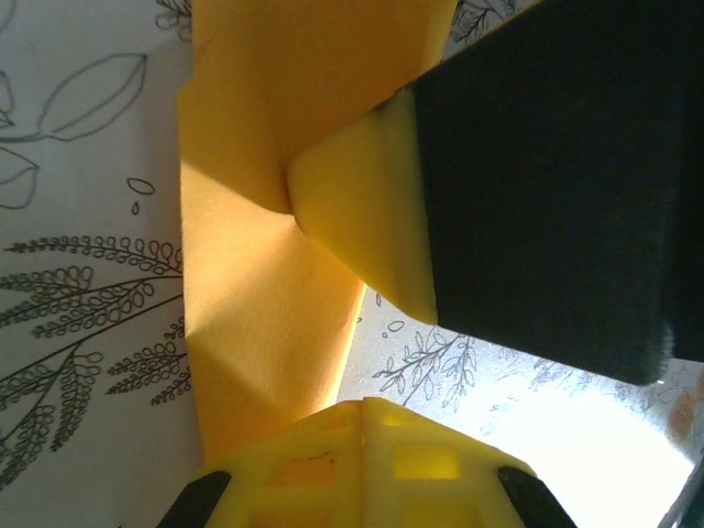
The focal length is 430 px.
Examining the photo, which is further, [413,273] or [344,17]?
[344,17]

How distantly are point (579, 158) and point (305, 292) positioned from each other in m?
0.060

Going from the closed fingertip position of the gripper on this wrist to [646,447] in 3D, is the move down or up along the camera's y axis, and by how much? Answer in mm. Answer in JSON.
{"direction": "down", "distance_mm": 61}

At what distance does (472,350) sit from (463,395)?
0.014m

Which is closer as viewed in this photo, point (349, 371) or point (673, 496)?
point (349, 371)

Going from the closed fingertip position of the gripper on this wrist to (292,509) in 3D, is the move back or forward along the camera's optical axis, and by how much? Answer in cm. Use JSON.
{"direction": "back", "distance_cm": 3.5}

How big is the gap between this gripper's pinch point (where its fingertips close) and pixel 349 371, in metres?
0.015

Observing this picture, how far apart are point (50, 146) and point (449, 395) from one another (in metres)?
0.114

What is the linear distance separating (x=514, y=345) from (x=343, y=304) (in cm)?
4.5

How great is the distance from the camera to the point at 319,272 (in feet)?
0.313

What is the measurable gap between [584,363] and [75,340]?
8.2 cm

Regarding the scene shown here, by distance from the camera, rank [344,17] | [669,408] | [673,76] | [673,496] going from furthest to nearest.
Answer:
[673,496] > [669,408] > [344,17] > [673,76]

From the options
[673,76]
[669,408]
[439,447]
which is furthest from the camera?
[669,408]

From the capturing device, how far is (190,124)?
0.076m

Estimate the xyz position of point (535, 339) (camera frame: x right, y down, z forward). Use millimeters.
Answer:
(26, 11, 62)

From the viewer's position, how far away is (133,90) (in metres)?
0.072

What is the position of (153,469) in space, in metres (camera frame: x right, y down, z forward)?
(-0.039, 0.039, 0.082)

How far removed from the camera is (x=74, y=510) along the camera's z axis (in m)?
0.075

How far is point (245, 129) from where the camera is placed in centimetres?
8.2

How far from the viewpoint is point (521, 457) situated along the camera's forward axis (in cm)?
15.5

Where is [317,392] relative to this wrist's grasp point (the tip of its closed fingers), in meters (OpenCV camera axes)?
(-0.011, -0.005, 0.006)

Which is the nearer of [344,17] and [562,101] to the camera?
[562,101]

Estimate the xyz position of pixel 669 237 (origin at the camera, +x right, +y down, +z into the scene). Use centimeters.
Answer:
(3.8, -0.3, 5.2)

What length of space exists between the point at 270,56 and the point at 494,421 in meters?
0.128

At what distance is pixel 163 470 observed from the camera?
83 mm

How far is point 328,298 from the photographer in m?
0.098

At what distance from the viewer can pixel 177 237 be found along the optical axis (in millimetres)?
79
